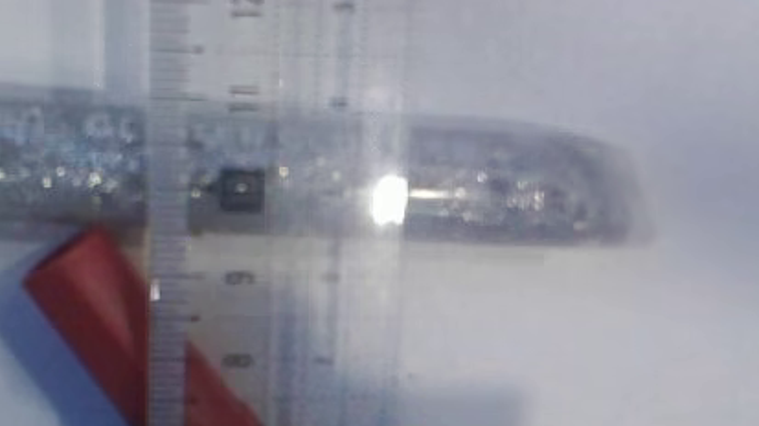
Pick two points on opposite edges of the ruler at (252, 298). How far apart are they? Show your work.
Physical size ≈ 3.3 cm
Edges: (151, 298), (394, 299)
Size in pixels = sqrt((394 - 151)^2 + (299 - 298)^2) = 243 px
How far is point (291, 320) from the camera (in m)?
0.116
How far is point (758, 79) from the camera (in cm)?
12.1
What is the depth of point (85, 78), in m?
0.113
